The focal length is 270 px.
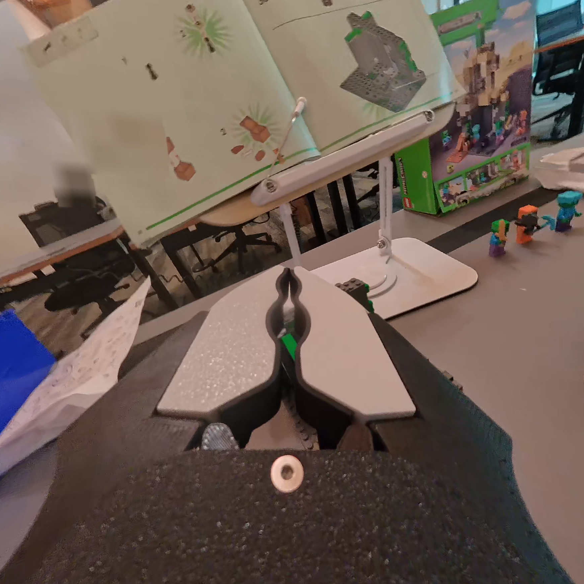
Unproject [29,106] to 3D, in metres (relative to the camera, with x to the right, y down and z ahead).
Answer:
(-3.243, -2.285, 3.290)

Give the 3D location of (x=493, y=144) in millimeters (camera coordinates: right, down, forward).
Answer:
(326, -239, 432)

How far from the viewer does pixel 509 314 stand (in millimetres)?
254

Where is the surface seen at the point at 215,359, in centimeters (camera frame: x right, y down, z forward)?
(-2.2, 1.9, 7.6)

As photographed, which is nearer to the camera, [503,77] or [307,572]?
[307,572]

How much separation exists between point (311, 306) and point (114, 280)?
7.183 ft

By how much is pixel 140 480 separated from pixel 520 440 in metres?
0.222

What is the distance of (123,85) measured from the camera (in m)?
0.215

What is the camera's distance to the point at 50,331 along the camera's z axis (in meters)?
2.626

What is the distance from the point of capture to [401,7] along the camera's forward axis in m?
0.283

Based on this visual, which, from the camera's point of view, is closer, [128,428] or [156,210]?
[128,428]

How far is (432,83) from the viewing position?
0.289 m

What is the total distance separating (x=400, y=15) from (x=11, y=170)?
5098mm

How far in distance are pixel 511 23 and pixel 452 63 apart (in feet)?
0.335

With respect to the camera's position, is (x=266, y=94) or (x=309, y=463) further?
(x=266, y=94)

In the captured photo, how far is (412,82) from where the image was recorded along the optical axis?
281mm

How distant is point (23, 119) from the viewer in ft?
10.888

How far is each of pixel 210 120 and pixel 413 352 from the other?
24.1 cm

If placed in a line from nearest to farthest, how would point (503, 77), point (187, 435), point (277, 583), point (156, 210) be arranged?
point (277, 583)
point (187, 435)
point (156, 210)
point (503, 77)

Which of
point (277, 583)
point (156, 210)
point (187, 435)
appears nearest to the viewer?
point (277, 583)

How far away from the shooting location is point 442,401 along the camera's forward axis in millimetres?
67

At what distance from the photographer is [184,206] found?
0.745 ft

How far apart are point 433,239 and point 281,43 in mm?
314
